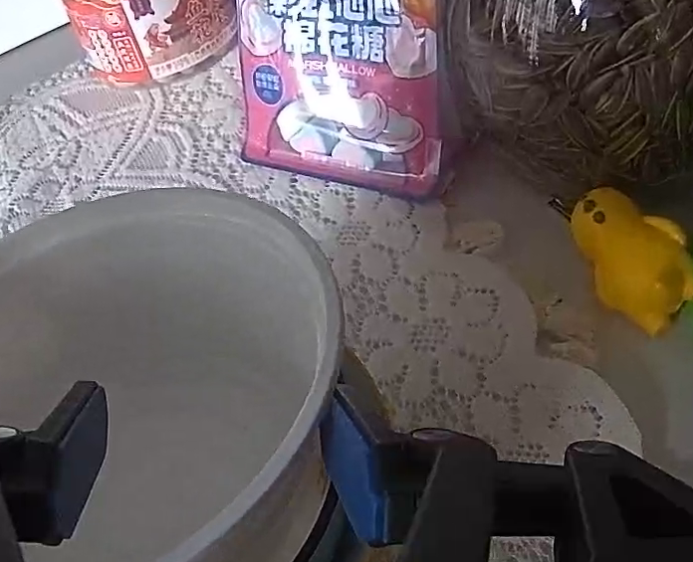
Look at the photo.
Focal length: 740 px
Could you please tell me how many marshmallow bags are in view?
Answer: One bag
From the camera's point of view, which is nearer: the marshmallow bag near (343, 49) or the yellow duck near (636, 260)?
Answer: That would be the yellow duck.
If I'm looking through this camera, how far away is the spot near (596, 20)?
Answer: The camera is 27.2 cm from the spot near (596, 20).
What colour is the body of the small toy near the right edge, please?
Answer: Yellow
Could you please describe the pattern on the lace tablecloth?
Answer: The lace tablecloth has a floral openwork pattern.
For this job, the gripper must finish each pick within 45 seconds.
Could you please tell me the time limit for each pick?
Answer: The time limit for each pick is 45 seconds.
